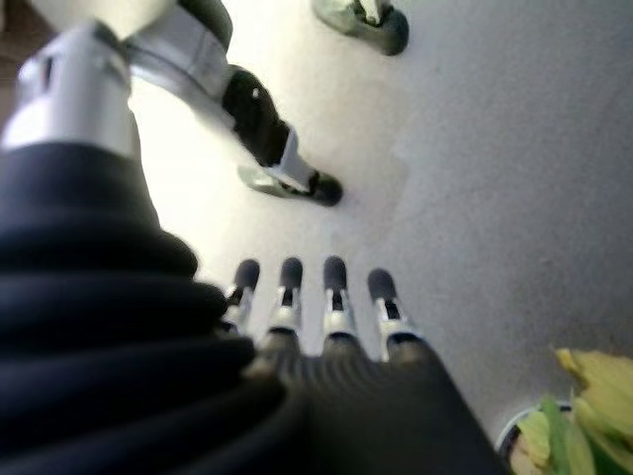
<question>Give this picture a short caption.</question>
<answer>Robotic hand above a pale floor</answer>
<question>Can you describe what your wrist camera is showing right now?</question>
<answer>I'm looking down past my dark robotic hand, with its dark-tipped fingers pointing away from me over a pale grey floor. Other jointed robot parts in white and black are near the top left, and a plant with yellow and green leaves is in the bottom right corner. The light is very bright toward the left.</answer>
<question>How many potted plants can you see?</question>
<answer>I can see one potted plant.</answer>
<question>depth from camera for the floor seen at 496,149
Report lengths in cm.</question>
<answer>50.8</answer>
